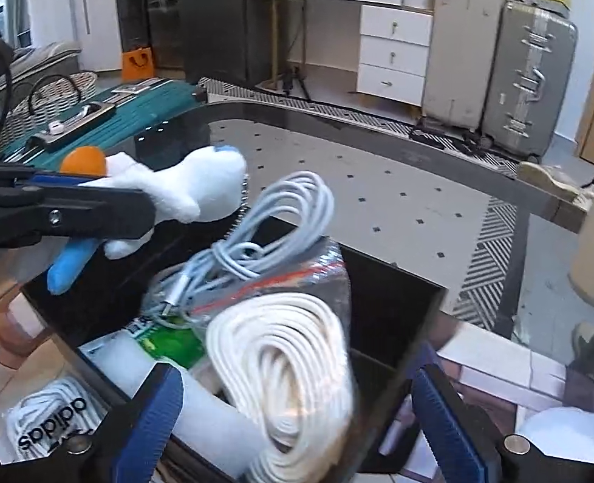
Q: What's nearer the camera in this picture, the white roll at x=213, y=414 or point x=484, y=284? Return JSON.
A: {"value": "white roll at x=213, y=414"}
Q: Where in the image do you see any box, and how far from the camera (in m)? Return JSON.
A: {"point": [392, 304], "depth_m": 0.174}
